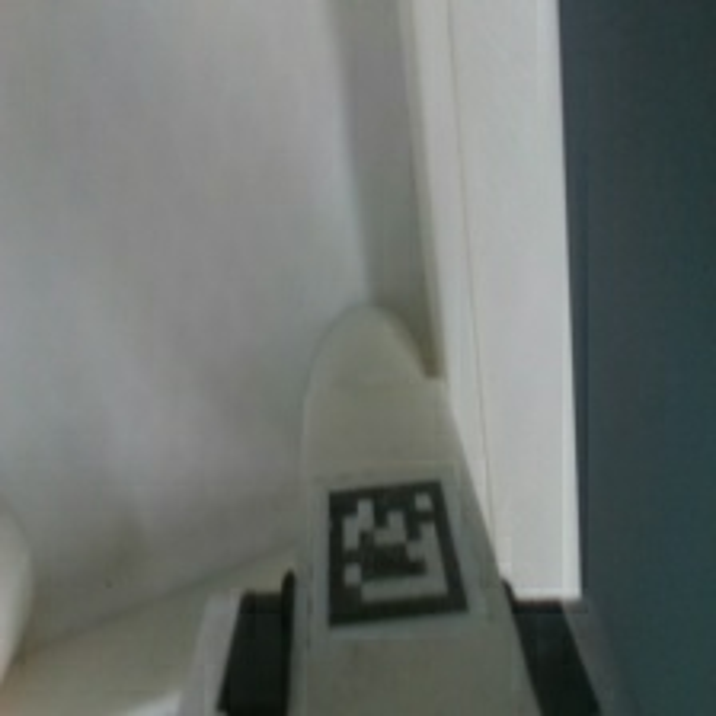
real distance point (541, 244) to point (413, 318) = 0.037 meters
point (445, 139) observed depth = 0.101 meters
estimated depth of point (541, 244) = 0.108 meters
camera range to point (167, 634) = 0.137 meters
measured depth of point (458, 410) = 0.114 meters
